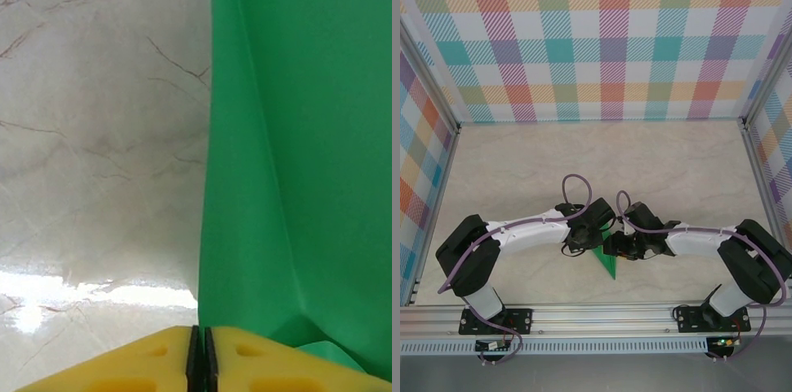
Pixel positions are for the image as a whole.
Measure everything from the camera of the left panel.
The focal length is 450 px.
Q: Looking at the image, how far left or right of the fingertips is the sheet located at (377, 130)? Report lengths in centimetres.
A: 5 centimetres to the right
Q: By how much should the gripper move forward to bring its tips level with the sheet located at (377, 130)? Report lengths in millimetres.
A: 49 millimetres
